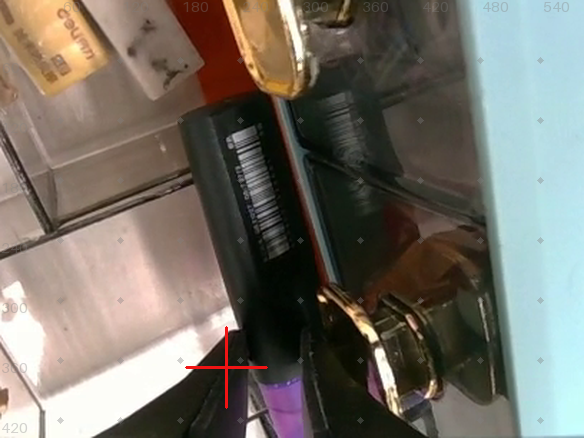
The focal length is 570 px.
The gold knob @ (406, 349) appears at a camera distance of 4.4 in.
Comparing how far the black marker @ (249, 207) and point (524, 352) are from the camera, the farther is the black marker @ (249, 207).
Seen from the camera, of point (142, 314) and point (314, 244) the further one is point (142, 314).
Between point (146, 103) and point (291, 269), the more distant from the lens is point (146, 103).
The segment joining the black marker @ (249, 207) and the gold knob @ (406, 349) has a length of 1.9 in.
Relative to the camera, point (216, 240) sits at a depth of 5.4 in.
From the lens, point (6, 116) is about 5.2 in away.
